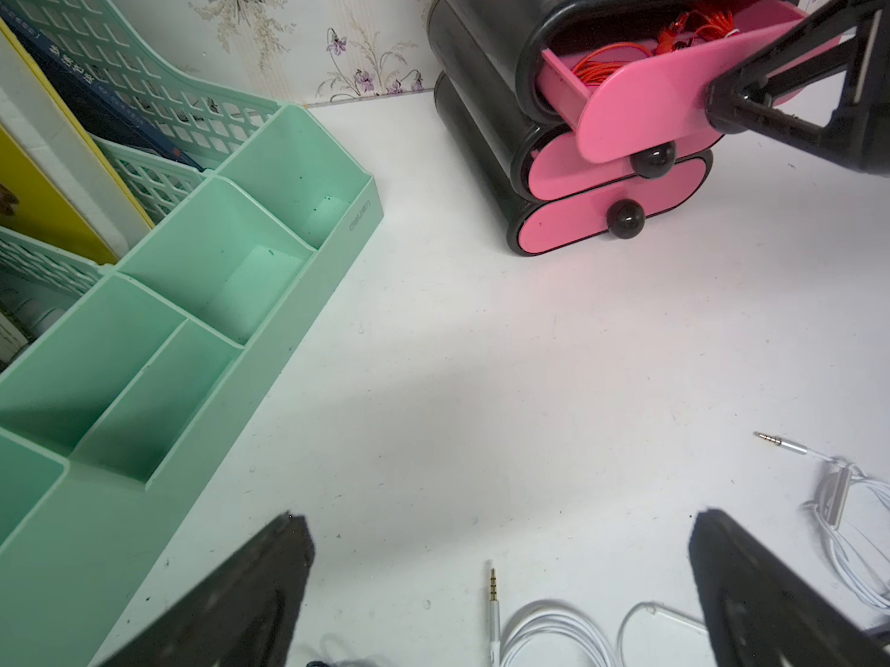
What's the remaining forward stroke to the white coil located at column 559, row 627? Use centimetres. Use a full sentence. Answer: In the pointing direction, the distance still to close between the jaws and the white coil located at column 559, row 627 is 6 centimetres.
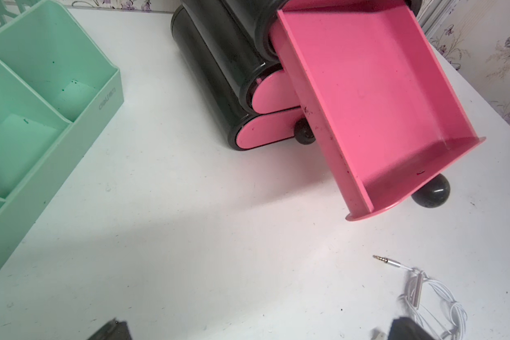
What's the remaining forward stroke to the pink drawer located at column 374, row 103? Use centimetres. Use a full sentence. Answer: In the pointing direction, the distance still to close between the jaws and the pink drawer located at column 374, row 103 is 20 centimetres.
